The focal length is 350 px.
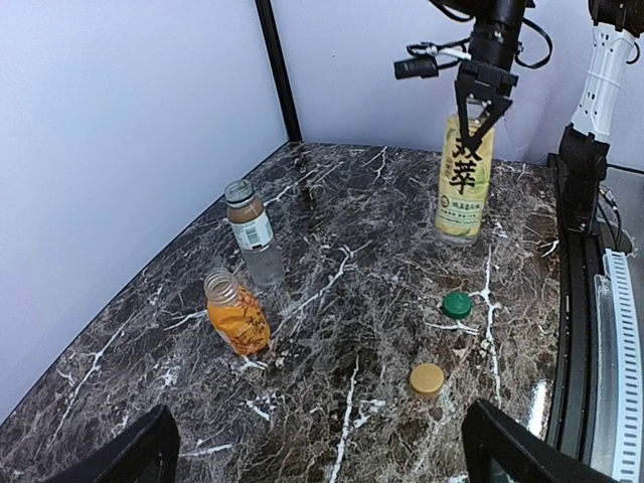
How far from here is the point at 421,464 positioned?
0.937 ft

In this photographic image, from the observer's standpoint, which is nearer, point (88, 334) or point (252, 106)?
point (88, 334)

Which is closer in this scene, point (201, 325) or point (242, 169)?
point (201, 325)

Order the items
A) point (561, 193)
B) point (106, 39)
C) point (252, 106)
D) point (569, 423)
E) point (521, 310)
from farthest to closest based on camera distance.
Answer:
point (252, 106) → point (561, 193) → point (106, 39) → point (521, 310) → point (569, 423)

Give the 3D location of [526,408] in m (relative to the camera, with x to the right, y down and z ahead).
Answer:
(0.233, 0.181, 0.298)

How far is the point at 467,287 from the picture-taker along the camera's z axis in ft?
1.47

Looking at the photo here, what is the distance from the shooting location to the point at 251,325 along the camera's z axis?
40.6 centimetres

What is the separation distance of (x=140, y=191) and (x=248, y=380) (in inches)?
17.40

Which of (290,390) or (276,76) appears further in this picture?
(276,76)

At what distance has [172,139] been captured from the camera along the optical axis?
67.1 centimetres

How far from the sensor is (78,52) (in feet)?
1.45

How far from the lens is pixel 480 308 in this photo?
0.42 metres

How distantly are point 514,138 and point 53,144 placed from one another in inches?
38.23

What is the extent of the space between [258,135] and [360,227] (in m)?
0.47

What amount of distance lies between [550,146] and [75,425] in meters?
1.09

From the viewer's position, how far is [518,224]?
0.52 m

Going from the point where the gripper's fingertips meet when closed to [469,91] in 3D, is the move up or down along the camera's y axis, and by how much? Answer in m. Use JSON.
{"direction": "up", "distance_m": 0.218}

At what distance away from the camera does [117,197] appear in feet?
1.92

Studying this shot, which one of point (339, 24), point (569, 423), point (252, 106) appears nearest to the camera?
point (569, 423)

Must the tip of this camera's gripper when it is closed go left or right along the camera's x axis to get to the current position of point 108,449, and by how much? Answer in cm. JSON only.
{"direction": "left", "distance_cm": 5.1}

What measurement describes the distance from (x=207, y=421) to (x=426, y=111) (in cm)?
81.1

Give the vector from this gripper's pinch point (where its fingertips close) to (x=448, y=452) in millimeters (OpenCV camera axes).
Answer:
(134, 159, 196)

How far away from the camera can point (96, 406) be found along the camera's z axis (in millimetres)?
395

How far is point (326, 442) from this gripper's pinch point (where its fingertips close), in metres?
0.28

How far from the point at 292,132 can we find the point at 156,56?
0.51 m

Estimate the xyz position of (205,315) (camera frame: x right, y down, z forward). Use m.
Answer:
(-0.166, 0.112, 0.504)

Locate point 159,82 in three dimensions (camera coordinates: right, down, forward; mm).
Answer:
(-317, -329, 608)
